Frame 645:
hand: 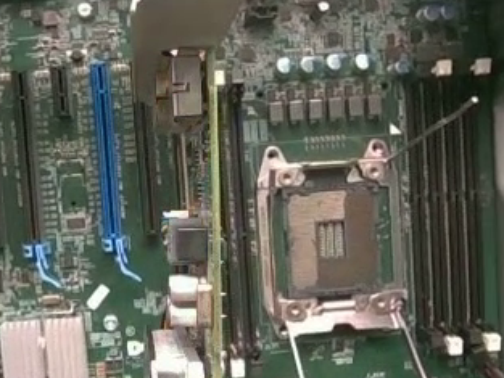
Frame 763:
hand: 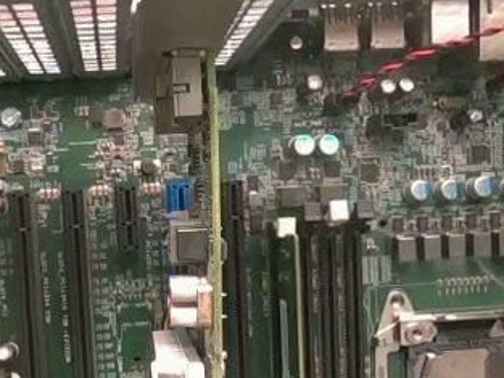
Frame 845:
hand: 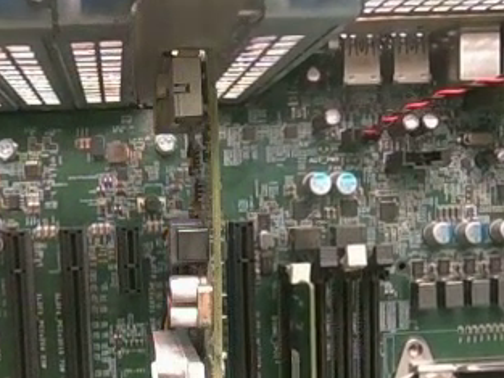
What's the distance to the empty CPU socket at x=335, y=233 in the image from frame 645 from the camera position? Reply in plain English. The camera depth at the empty CPU socket at x=335, y=233 in the image from frame 645 is 35.1 centimeters.
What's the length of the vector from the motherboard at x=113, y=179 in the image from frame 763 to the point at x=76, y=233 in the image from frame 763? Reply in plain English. The straight-line distance between the motherboard at x=113, y=179 in the image from frame 763 and the point at x=76, y=233 in the image from frame 763 is 2.7 centimeters.
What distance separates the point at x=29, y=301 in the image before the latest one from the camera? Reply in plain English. In camera coordinates, the point at x=29, y=301 in the image before the latest one has a depth of 23.2 centimeters.
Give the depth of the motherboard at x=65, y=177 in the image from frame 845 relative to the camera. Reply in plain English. In camera coordinates, the motherboard at x=65, y=177 in the image from frame 845 has a depth of 22.8 centimeters.
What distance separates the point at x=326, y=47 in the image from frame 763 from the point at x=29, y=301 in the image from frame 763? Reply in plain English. The distance separating the point at x=326, y=47 in the image from frame 763 and the point at x=29, y=301 in the image from frame 763 is roughly 14.8 centimeters.
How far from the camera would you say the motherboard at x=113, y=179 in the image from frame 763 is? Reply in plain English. From the lens, the motherboard at x=113, y=179 in the image from frame 763 is about 24.8 centimeters away.
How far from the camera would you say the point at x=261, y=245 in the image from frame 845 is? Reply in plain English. The picture puts the point at x=261, y=245 in the image from frame 845 at a depth of 24.1 centimeters.
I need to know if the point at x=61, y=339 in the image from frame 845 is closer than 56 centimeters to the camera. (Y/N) Y
